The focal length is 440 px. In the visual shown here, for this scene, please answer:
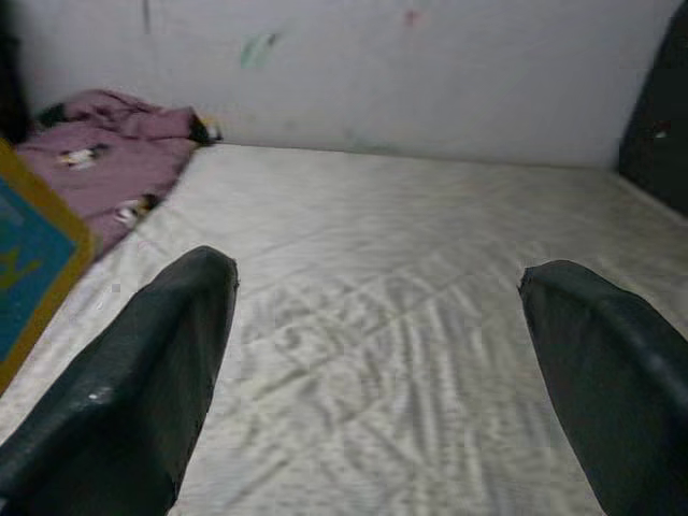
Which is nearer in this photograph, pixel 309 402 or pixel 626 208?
pixel 309 402

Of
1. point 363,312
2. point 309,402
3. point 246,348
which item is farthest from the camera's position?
point 363,312

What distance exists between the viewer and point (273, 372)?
1.915ft

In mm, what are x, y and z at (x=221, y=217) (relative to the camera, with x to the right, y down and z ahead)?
(-262, -77, 947)

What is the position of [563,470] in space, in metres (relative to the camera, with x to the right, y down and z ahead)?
(0.247, 0.243, 0.490)

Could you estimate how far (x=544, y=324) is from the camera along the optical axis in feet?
0.308

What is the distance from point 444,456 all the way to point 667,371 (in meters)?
0.487

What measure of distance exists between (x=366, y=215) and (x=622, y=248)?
1.866ft

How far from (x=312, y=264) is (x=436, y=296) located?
0.232 metres

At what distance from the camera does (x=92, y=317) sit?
65.5cm

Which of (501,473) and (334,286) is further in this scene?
(334,286)

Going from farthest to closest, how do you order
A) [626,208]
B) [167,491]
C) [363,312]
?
[626,208], [363,312], [167,491]

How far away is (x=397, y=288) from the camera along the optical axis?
76.9cm

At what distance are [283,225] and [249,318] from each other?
30.7 centimetres

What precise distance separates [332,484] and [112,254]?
58.8 centimetres

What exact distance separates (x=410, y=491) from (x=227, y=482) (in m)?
0.190

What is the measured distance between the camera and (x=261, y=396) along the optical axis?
54.9 cm

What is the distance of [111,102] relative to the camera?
127.7 centimetres

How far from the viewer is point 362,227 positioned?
0.951 meters

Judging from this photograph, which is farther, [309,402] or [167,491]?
[309,402]

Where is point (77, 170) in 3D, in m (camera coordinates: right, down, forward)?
(-0.625, -0.196, 1.032)

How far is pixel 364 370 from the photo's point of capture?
23.55 inches

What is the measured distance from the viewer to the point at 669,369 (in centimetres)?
6.1
